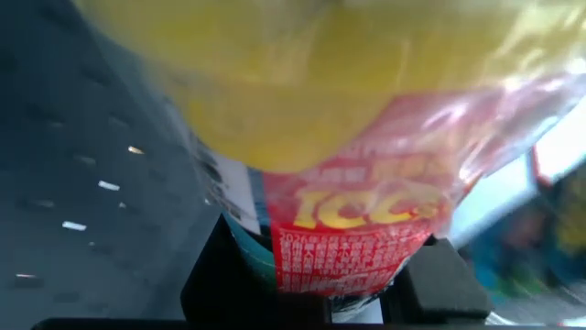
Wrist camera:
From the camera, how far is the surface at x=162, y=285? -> 22.4 cm
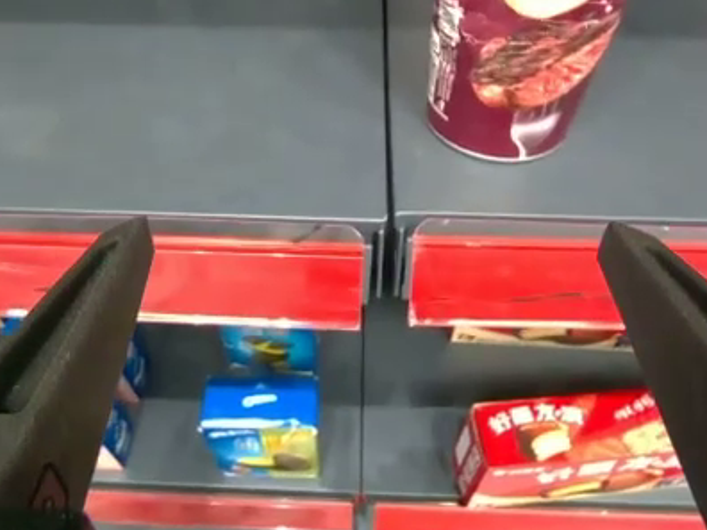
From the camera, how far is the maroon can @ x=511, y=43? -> 21.0 cm
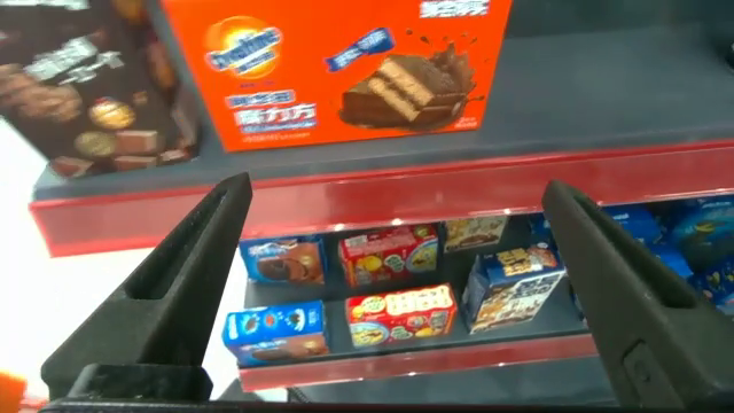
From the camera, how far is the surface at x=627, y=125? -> 20.5 cm
